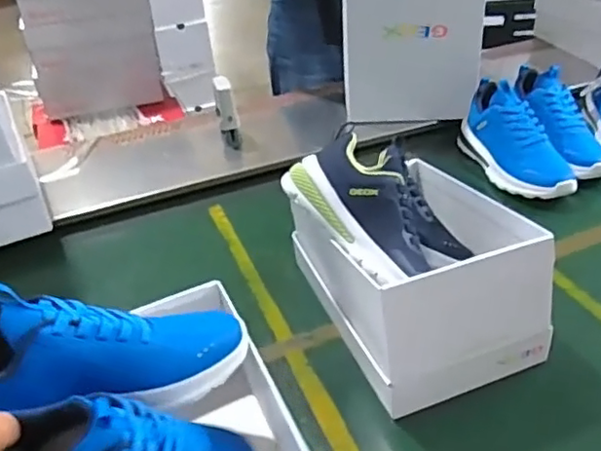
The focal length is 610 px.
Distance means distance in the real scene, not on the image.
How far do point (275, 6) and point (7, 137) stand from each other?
27.58 inches

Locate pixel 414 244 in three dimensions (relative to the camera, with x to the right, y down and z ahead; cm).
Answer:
(12.3, 2.0, 64.5)

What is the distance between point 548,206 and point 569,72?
616 millimetres

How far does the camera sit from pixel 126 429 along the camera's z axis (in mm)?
411

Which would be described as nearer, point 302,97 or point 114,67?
point 302,97

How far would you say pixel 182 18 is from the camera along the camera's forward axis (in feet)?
7.369

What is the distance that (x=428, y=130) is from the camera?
1124mm

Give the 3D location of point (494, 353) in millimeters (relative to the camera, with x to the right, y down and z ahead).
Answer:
(200, 132, 607)

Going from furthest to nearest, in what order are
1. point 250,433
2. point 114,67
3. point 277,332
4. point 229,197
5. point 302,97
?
1. point 114,67
2. point 302,97
3. point 229,197
4. point 277,332
5. point 250,433

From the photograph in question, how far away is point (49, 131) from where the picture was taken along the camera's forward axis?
5.295ft

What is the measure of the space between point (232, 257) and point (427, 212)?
0.299 meters

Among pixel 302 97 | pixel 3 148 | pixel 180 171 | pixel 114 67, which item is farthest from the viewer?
pixel 114 67

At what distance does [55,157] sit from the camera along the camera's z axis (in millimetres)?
1140

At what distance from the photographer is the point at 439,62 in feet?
3.470

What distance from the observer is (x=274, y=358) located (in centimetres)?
69.6

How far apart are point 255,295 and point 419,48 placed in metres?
0.546

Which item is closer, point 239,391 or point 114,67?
point 239,391

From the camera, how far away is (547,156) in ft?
2.933

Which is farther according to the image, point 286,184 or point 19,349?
point 286,184

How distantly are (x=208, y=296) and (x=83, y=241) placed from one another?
1.303 ft

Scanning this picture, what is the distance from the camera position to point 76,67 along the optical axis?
5.174 ft

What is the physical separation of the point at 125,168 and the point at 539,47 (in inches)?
39.34

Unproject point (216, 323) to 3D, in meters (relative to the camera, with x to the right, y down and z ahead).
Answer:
(-0.073, 0.088, 0.538)
